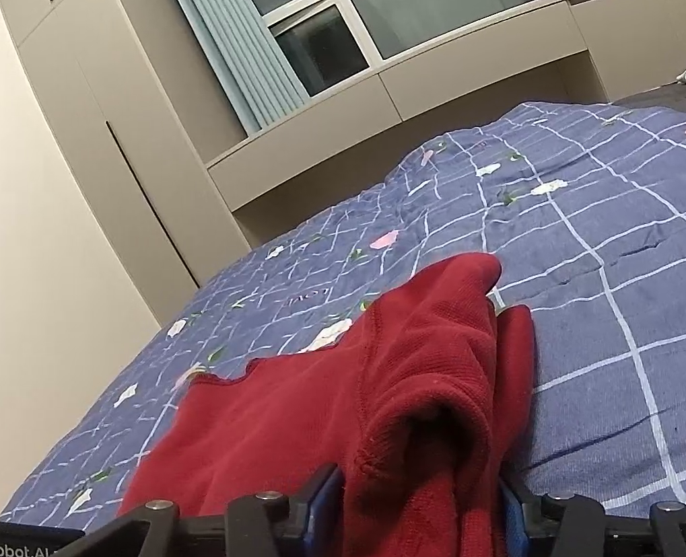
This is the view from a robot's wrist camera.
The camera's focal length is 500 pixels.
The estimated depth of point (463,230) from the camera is 0.48m.
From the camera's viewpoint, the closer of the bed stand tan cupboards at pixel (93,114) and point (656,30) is point (656,30).
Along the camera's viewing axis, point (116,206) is 1.93m out.
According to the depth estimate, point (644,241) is 0.27m from the camera.
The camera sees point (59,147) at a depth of 1.88m.
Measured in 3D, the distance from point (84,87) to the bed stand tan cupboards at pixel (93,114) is 0.13m.
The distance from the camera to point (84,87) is 1.77m.
